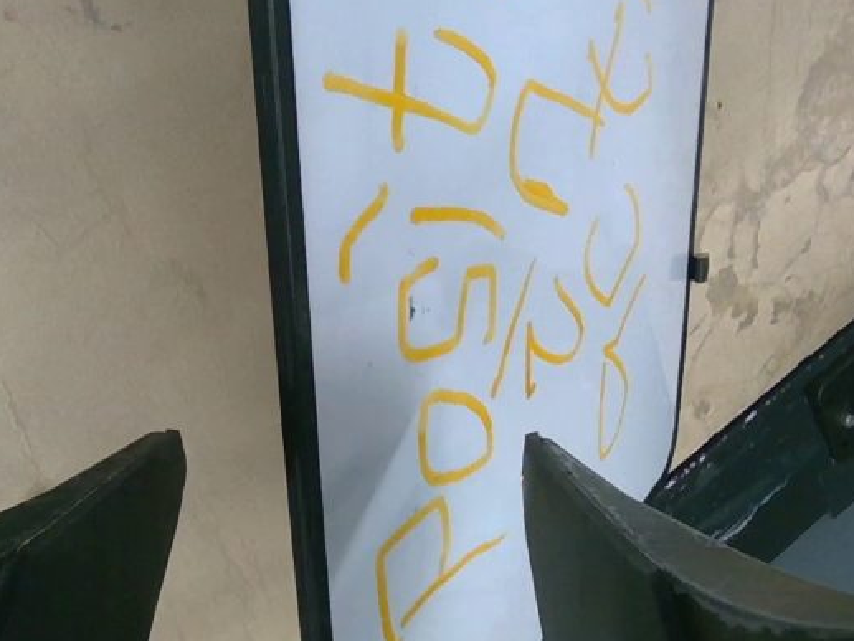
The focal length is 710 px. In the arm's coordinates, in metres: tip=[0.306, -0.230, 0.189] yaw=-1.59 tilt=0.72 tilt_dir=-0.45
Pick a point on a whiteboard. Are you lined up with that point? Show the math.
Whiteboard: at (550, 14)
Where the gripper would land if lowered vertically: (341, 442)
Gap right in the picture ≈ 0.075 m
Gap up in the picture ≈ 0.101 m
Picture right, in the arm's axes = (cos(yaw), sin(yaw)) = (cos(-1.59), sin(-1.59)) = (-0.019, -1.000)
Picture up, in the arm's axes = (-sin(yaw), cos(yaw)) = (1.000, -0.019)
Move = gap right × picture right + gap up × picture up = 0.075 × (-0.019, -1.000) + 0.101 × (1.000, -0.019) = (0.100, -0.077) m
Target = tip + move = (0.306, -0.230) + (0.100, -0.077) = (0.406, -0.307) m
Distance to move = √(0.100² + (-0.077)²) = 0.126 m
Lined up (within 0.02 m)? 0.126 ≥ 0.02, so no
